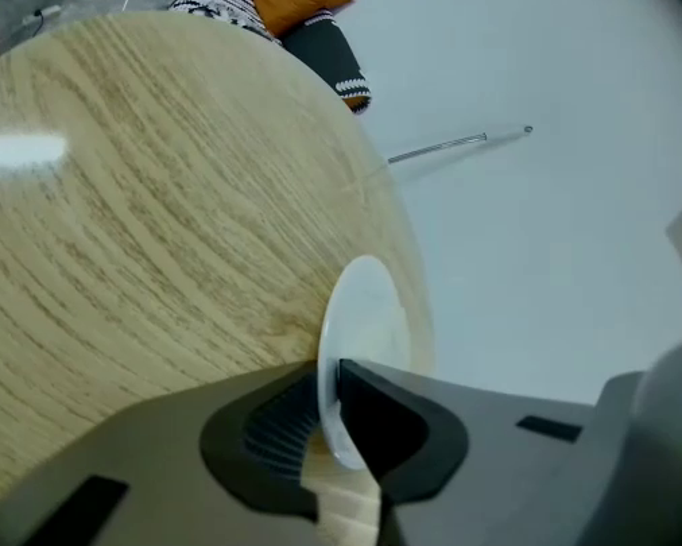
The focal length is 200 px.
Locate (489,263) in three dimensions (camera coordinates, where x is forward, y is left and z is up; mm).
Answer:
(609, -508, 28)

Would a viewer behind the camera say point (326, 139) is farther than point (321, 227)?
Yes

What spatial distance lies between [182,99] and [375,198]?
22.4cm

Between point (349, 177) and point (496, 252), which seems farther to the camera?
point (496, 252)

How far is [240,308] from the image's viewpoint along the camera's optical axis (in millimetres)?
78

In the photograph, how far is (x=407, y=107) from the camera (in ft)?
2.00

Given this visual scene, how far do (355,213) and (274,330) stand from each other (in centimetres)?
13.8

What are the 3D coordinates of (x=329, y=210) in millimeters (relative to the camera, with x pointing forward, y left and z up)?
(152, 9, 48)

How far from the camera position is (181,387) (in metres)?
0.06

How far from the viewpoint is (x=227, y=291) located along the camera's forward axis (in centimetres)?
7.4

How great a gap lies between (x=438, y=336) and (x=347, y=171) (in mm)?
770

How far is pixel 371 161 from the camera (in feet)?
0.89

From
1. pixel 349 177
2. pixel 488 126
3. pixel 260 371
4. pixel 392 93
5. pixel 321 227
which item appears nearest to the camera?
pixel 260 371

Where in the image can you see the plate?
(368, 325)

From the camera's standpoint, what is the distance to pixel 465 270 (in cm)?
65.8

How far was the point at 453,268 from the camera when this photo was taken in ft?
2.23

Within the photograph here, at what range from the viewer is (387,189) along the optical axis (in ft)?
1.00

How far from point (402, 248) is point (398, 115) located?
0.66 meters
